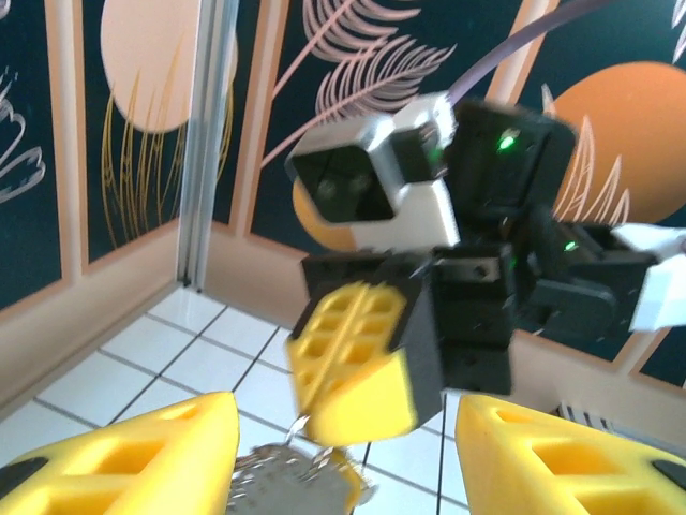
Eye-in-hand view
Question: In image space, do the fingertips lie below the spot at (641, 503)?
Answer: No.

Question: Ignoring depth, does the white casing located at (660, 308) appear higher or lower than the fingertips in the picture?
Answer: The white casing located at (660, 308) is higher in the picture.

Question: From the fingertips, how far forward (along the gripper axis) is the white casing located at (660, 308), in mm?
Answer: About 148 mm along the axis.

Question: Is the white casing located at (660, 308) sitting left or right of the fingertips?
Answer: The answer is right.

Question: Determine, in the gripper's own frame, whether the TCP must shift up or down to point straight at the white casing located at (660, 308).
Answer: The gripper should go down.

